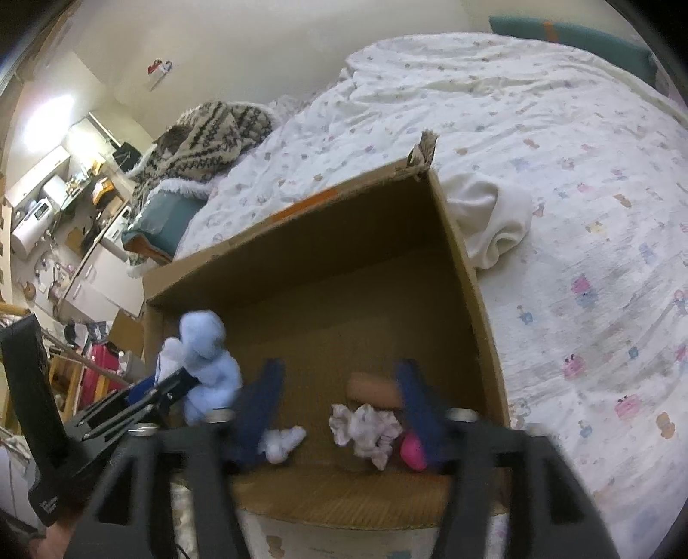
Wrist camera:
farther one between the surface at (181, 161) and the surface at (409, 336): the surface at (181, 161)
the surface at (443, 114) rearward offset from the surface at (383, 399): 22cm
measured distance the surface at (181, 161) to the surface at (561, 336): 84cm
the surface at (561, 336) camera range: 16cm
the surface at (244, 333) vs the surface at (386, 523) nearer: the surface at (386, 523)
